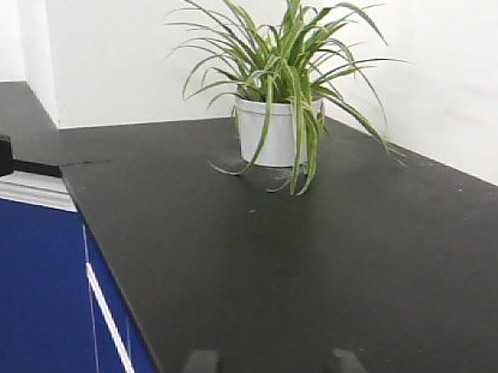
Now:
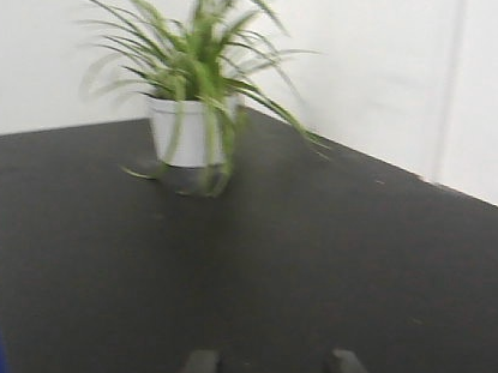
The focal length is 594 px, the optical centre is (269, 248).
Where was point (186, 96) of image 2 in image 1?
[275, 98]
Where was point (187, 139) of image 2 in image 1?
[275, 140]
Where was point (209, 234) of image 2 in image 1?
[301, 230]
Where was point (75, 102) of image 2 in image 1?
[159, 100]
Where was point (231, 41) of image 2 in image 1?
[321, 47]
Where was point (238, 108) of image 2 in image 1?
[318, 114]
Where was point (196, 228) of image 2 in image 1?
[287, 224]
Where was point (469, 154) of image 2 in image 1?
out of view
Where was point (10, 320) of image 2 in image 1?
[132, 297]
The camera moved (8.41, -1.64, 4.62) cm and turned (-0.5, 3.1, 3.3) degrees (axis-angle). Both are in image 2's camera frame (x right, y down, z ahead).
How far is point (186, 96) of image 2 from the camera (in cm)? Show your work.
Match in image 1: (275, 98)
Lens distortion: small
Without the rotation = (275, 98) rotated by (0.5, -3.1, -3.3) degrees = (234, 93)
Disparity in x = 234 - 186 = 48 px
Pixels from centre = 234 - 269 = -35 px
Depth = (focal length * move right - pixels from centre * move ahead) / disparity = (594 * 8.41 - (-35) * 4.62) / 48 = (4995.54 - (-161.7)) / 48 = 5157.24 / 48 = 107.4 cm
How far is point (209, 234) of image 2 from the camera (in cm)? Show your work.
Match in image 1: (301, 230)
Lens distortion: small
Without the rotation = (301, 230) rotated by (0.5, -3.1, -3.3) degrees = (268, 224)
Disparity in x = 268 - 209 = 59 px
Pixels from centre = 268 - 269 = -1 px
Depth = (focal length * move right - pixels from centre * move ahead) / disparity = (594 * 8.41 - (-1) * 4.62) / 59 = (4995.54 - (-4.62)) / 59 = 5000.16 / 59 = 84.7 cm
